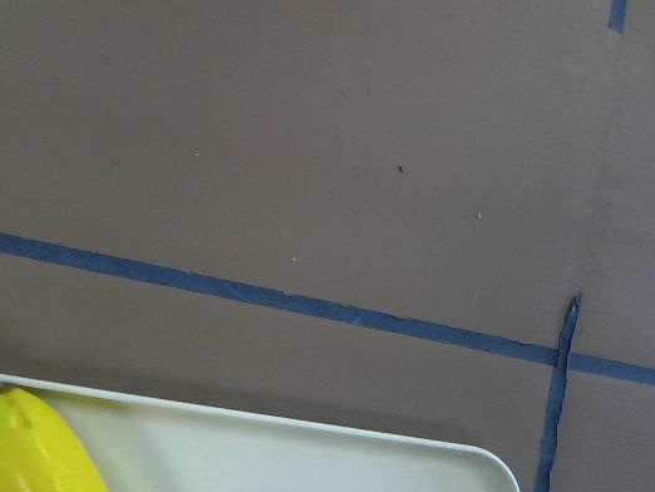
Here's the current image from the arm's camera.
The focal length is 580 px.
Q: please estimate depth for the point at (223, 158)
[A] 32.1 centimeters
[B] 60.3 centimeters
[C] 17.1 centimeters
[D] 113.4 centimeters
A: A
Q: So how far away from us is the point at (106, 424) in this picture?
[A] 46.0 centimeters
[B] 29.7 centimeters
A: B
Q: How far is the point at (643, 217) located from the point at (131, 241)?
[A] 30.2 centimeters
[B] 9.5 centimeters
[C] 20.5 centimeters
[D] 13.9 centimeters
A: A
